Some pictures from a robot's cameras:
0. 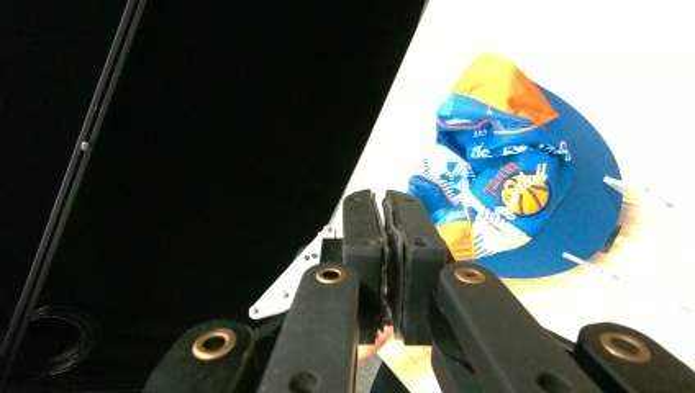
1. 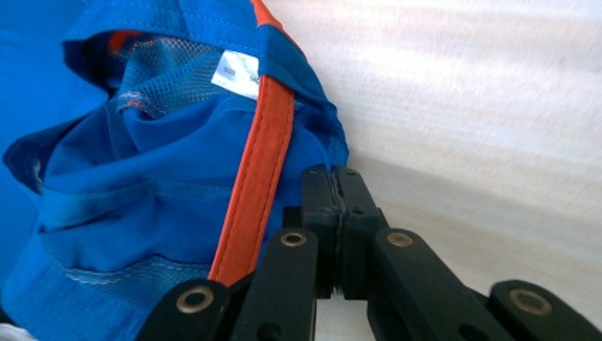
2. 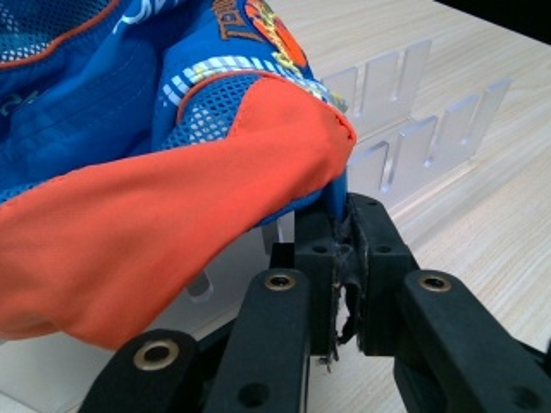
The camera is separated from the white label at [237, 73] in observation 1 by 143 mm.
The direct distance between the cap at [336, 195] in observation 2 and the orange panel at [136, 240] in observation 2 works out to 53 mm.
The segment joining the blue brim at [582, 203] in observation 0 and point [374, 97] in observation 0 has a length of 1123 mm.
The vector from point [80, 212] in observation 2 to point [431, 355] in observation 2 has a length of 69 mm.
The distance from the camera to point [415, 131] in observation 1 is 123 mm.
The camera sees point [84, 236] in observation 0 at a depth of 1091 mm.
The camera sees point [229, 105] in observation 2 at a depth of 101 mm.
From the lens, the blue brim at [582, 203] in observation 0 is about 273 mm away.
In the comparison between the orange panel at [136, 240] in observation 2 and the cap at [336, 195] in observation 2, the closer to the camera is the orange panel.
